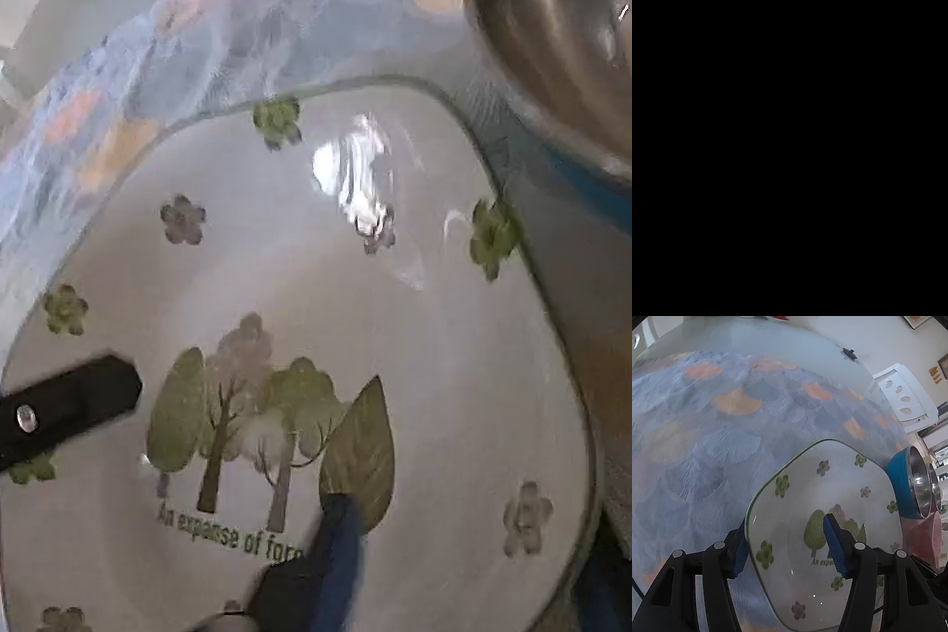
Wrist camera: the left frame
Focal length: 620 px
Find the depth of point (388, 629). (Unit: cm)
12 cm

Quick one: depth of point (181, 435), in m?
0.19 m

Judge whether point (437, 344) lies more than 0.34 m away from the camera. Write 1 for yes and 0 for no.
0

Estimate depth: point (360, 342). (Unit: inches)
6 in

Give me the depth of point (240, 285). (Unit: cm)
19 cm

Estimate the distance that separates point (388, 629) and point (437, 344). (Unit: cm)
7 cm

